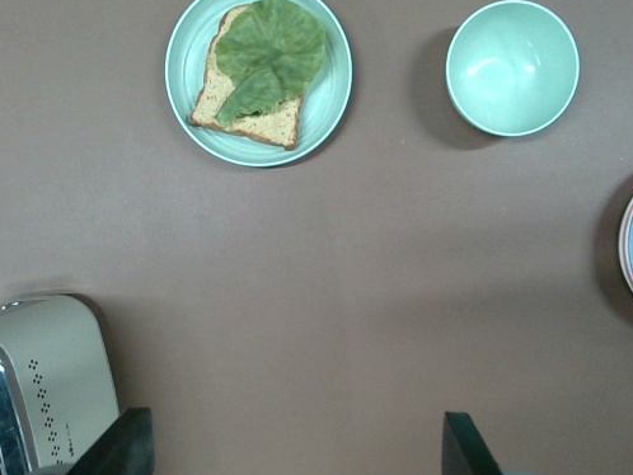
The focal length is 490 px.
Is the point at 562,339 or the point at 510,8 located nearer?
the point at 510,8

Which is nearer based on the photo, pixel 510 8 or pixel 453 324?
pixel 510 8

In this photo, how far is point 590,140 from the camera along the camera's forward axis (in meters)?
0.546

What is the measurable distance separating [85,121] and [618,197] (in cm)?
60.7

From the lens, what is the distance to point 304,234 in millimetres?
558

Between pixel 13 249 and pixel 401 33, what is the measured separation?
1.645ft

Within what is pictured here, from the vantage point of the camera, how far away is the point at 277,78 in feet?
1.699

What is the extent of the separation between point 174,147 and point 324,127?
0.170 meters

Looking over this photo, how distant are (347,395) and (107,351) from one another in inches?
11.14

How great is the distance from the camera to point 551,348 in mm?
557

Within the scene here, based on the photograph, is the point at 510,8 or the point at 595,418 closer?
the point at 510,8

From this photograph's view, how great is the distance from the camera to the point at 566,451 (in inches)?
22.10

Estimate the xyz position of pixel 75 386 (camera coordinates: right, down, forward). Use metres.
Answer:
(-0.235, 0.146, 0.480)

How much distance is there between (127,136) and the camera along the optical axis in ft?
1.835

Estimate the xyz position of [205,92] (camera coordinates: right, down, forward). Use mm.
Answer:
(-119, -156, 535)

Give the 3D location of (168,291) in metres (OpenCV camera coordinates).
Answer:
(-0.169, 0.062, 0.565)

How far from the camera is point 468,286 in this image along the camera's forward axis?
21.89 inches

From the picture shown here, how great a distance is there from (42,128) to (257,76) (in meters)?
0.255

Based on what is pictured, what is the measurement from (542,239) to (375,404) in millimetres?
269

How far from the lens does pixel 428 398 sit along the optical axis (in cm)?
56.2

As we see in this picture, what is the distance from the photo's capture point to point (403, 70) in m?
0.548
